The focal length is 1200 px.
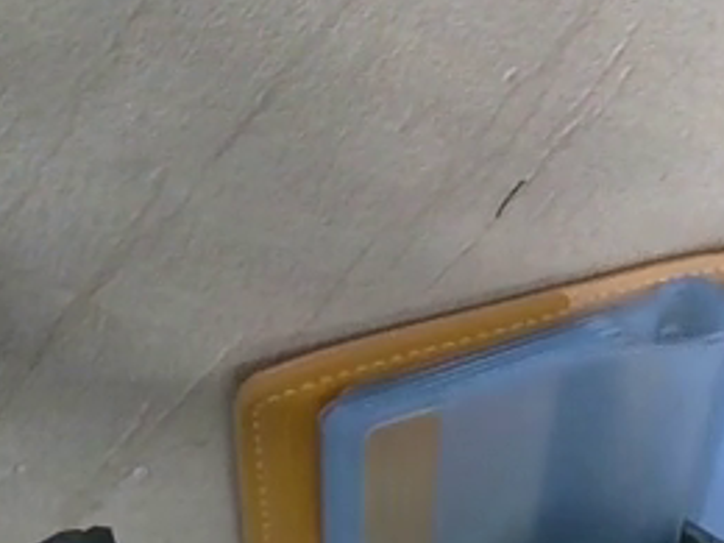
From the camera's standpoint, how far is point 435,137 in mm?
175

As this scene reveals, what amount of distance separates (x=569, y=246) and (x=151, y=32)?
79 mm

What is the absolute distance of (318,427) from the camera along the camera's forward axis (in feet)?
0.63

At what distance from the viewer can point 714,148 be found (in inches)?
7.72

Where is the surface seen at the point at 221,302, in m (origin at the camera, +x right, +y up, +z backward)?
(-0.020, -0.005, -0.177)

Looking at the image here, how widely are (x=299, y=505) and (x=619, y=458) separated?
0.06 metres

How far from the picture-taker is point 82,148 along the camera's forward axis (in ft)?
0.51

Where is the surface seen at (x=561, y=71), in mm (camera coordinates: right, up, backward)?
(30, 29, -176)

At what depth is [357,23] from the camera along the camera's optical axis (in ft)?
0.53

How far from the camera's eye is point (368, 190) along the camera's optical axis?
0.18 m

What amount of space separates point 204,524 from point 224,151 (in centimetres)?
6.9

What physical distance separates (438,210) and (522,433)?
45 mm

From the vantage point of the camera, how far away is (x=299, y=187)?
0.17 metres

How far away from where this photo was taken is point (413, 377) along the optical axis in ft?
0.63

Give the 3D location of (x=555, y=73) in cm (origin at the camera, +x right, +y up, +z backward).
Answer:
(2.9, 2.9, -17.6)

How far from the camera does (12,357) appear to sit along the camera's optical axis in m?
0.17
